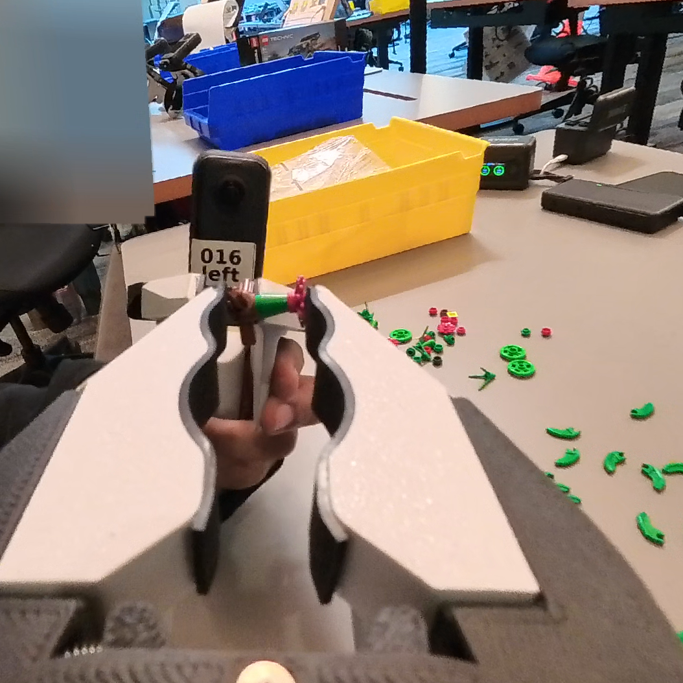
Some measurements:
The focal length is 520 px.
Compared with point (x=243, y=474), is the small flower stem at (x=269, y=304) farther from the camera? No.
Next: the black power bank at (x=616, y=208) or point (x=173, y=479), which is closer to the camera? Going with point (x=173, y=479).
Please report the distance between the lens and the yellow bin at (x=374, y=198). About 55.1 cm from the camera.
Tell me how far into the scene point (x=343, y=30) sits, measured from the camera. 116.2 cm or so.
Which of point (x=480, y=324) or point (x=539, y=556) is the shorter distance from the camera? I'd say point (x=539, y=556).
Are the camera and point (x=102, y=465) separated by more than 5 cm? Yes.
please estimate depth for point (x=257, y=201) Somewhere near 29.4 cm.
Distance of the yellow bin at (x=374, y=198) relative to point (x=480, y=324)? ~17.5 cm
